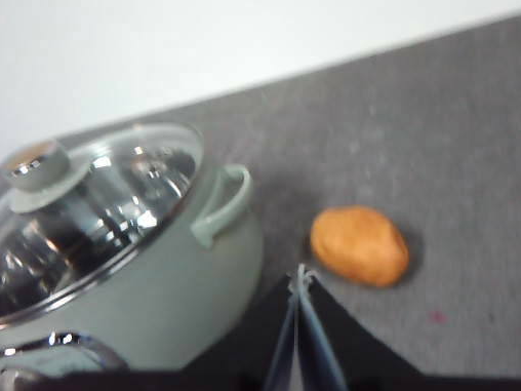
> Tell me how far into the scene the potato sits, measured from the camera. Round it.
0.36 m
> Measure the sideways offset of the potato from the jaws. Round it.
0.05 m right
